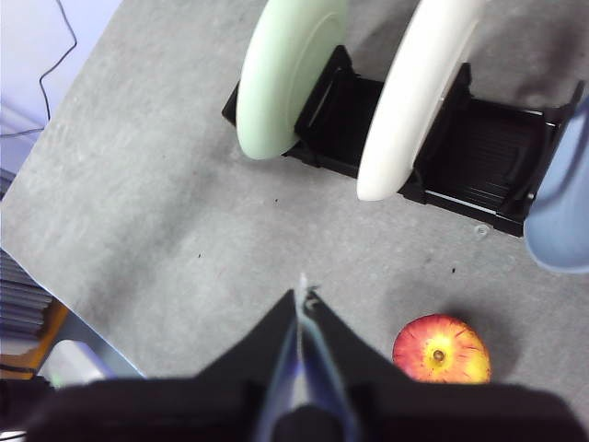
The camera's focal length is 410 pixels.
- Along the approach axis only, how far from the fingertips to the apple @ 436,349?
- 140 millimeters more.
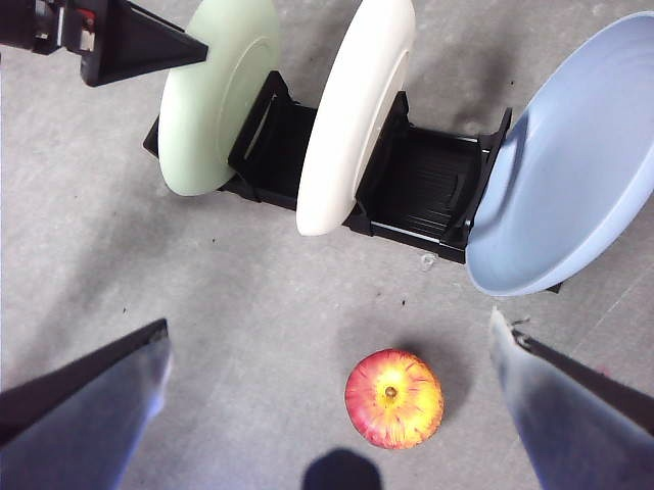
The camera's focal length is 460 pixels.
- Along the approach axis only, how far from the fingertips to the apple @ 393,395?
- 151 millimeters more.
